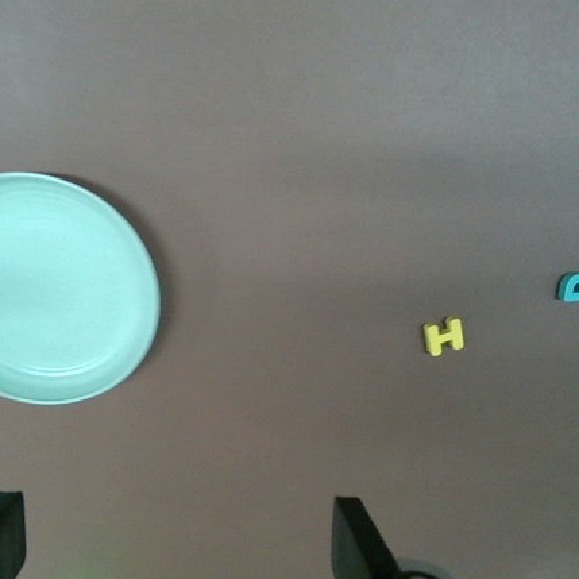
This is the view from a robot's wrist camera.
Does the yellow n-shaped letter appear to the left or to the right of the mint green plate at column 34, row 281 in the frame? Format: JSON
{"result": "right"}
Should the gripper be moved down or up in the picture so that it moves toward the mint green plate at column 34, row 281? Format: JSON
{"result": "up"}
